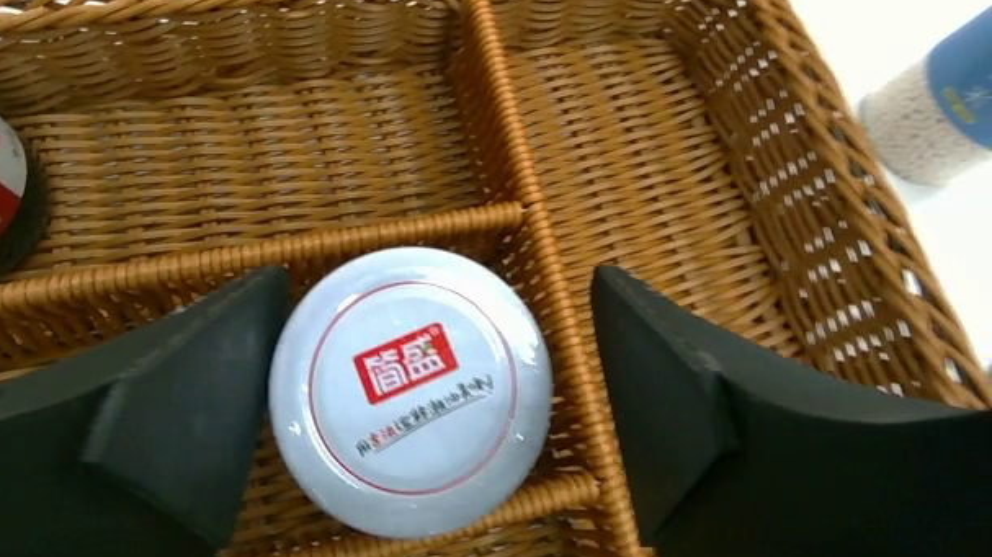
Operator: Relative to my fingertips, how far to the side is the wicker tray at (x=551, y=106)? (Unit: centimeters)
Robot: Probably 5 cm right.
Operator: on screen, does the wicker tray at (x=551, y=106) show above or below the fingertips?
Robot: The wicker tray at (x=551, y=106) appears above the fingertips in the picture.
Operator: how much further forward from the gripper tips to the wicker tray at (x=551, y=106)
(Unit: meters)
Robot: About 0.13 m.
